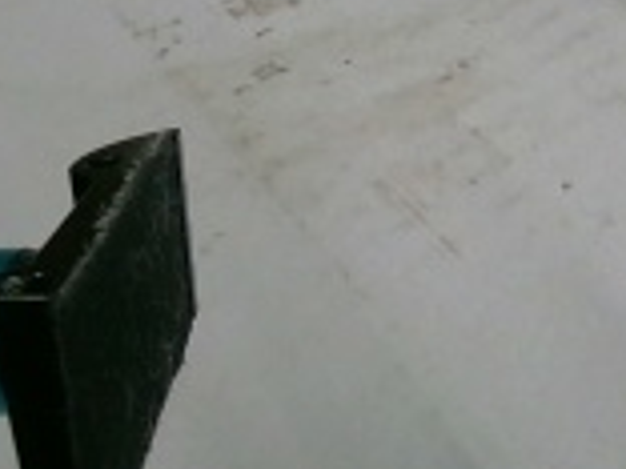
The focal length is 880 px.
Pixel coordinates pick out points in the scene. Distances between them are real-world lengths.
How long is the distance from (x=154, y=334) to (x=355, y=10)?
165 mm

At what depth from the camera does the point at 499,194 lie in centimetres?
19.9

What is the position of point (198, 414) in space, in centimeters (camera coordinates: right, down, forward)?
(-2.1, 3.4, 16.8)

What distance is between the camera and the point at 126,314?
94mm

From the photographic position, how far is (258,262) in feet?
0.626

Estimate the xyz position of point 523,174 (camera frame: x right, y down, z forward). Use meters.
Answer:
(0.050, -0.014, 0.203)

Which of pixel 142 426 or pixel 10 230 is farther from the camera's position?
pixel 10 230

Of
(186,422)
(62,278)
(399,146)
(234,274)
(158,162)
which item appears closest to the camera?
(62,278)

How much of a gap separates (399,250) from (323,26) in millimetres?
82

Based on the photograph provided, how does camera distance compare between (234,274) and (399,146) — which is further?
(399,146)

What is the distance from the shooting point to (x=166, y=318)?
0.109m

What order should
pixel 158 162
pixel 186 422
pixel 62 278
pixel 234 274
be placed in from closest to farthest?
1. pixel 62 278
2. pixel 158 162
3. pixel 186 422
4. pixel 234 274

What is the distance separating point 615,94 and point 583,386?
0.288ft

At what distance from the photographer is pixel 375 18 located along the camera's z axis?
0.244 meters

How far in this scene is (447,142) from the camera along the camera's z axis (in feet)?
0.691

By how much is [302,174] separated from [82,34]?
84 mm

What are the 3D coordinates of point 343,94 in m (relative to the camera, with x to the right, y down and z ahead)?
(0.008, -0.036, 0.224)

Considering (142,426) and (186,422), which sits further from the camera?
(186,422)

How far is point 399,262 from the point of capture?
0.618ft

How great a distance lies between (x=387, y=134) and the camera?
214mm

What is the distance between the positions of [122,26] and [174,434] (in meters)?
0.129

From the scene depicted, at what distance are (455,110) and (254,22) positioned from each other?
0.214ft

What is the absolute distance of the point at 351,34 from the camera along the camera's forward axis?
240 mm
